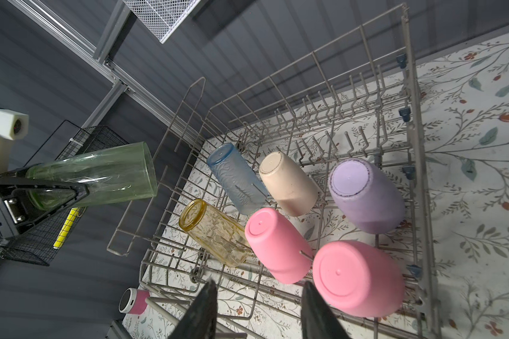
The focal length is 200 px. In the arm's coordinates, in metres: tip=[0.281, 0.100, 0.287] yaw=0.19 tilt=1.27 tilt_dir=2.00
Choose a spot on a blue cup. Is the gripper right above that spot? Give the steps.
Blue cup: pixel (235, 178)
Spot straight below the gripper: (383, 337)
Offset right in the image ≈ -0.160 m
Offset up in the image ≈ 0.243 m
Image right, in the arm's axes = (cos(yaw), sin(yaw)) = (cos(0.19), sin(0.19)) = (0.982, 0.189)
Image up, in the arm's axes = (-sin(yaw), cos(yaw)) = (-0.189, 0.982)
Move = offset right × image right + offset up × image up = -0.160 × (0.982, 0.189) + 0.243 × (-0.189, 0.982) = (-0.203, 0.208) m
New position = tip + move = (0.281, 0.100) + (-0.203, 0.208) = (0.078, 0.308) m
Distance to move = √((-0.203)² + 0.208²) = 0.291 m
Lined up (within 0.02 m)? 0.291 ≥ 0.02, so no
